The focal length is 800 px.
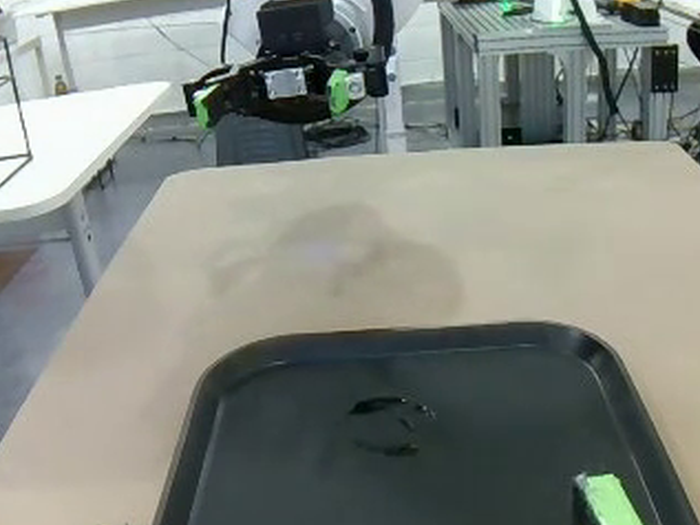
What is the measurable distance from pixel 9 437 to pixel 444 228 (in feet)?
1.33

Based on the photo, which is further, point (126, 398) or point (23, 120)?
point (23, 120)

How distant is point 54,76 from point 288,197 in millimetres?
3250

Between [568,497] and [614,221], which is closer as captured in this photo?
[568,497]

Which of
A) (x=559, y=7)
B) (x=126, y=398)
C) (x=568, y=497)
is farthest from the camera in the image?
(x=559, y=7)

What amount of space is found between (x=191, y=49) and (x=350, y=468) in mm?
3651

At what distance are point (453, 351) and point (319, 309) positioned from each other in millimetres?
119

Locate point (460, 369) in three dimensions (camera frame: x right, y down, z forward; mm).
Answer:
(71, 68, 502)

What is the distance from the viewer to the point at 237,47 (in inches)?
24.74

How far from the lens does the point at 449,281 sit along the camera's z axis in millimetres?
611

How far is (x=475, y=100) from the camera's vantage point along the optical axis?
2.54 metres

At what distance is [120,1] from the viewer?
3.40 metres

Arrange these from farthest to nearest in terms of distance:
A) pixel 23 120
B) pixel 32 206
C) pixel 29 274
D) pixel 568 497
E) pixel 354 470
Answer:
pixel 29 274 > pixel 23 120 > pixel 32 206 > pixel 354 470 > pixel 568 497

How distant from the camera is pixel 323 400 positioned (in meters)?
0.48

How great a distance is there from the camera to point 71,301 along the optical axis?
8.426 feet

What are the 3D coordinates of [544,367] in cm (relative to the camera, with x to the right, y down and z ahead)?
(12.5, 6.6, 49.5)

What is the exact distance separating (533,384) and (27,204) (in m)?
0.61

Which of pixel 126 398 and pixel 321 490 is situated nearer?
pixel 321 490

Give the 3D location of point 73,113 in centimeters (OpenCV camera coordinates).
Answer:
(-42.9, -23.6, 117.8)

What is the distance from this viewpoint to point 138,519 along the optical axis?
400mm

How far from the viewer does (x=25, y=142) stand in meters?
1.05

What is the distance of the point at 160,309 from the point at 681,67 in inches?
99.11

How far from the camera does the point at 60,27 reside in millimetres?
3512
